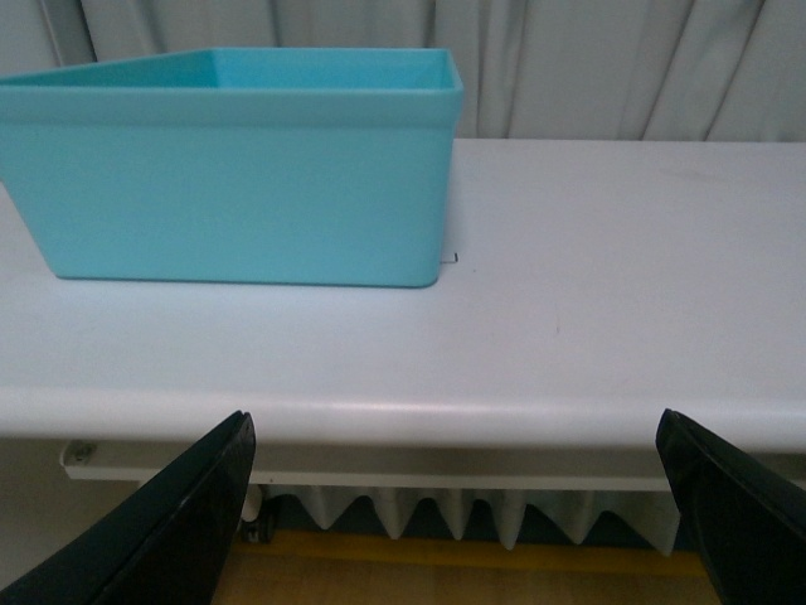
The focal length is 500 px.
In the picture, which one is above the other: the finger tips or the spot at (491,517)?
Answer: The finger tips
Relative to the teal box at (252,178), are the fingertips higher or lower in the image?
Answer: Lower
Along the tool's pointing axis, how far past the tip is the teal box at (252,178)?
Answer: 191 millimeters
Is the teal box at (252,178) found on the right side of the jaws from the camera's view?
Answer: No
